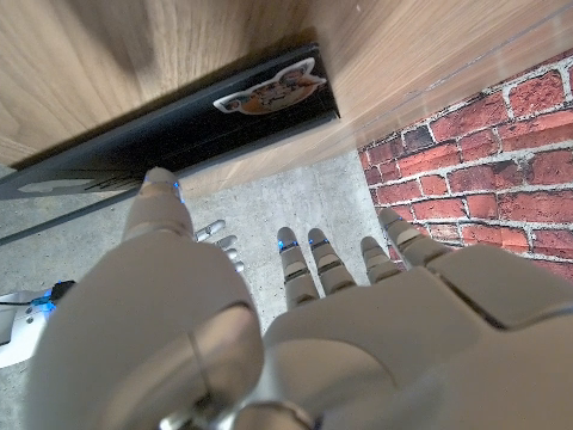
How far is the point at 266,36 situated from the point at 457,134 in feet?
2.173

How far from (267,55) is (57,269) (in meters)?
0.908

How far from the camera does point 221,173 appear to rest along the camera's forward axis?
56.4cm

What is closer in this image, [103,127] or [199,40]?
[199,40]

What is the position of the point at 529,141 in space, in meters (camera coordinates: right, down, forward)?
(0.495, -0.137, 0.498)

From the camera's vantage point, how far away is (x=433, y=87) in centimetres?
37.7

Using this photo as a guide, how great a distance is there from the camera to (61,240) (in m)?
0.797

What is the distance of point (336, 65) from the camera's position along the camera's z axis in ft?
0.671

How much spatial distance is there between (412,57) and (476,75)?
245mm

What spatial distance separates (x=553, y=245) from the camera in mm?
496

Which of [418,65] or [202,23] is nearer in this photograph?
[202,23]

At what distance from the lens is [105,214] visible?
826mm

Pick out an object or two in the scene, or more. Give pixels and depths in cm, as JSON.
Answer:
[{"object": "sticker", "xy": [271, 88], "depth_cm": 18.8}, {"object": "laptop", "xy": [173, 131], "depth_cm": 21.6}]

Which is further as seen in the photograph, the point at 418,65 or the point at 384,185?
the point at 384,185

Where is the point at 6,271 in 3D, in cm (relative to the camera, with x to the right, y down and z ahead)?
(-72.5, 13.8, 76.6)

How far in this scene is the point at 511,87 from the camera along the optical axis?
1.625ft

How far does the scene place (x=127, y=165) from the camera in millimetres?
267

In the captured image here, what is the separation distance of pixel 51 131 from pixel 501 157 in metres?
0.735
